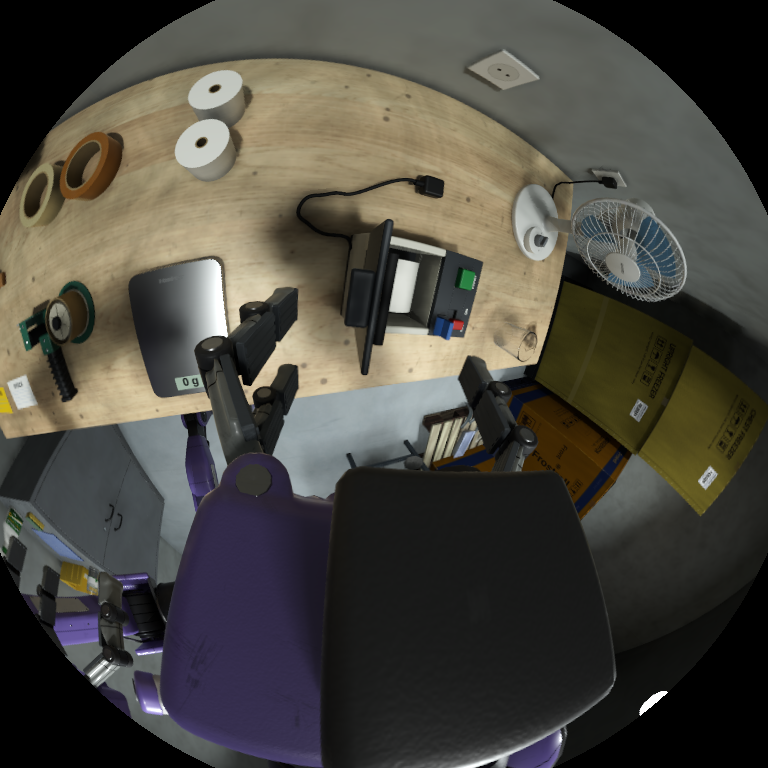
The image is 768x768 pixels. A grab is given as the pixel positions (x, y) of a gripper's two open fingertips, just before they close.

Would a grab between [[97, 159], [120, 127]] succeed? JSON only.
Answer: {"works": true}

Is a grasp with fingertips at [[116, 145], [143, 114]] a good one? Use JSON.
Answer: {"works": false, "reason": "finger_hits_object"}

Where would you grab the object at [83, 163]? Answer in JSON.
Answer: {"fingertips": [[76, 214], [87, 174]]}

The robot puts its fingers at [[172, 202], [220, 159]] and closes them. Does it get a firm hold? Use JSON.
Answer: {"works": false, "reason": "finger_hits_object"}

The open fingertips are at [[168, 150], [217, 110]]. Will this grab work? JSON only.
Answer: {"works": false, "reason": "slips"}

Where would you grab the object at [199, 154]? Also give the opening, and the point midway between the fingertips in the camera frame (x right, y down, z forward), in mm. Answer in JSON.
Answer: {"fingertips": [[179, 171], [235, 131]], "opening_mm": 90, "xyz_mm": [-229, -301, 165]}

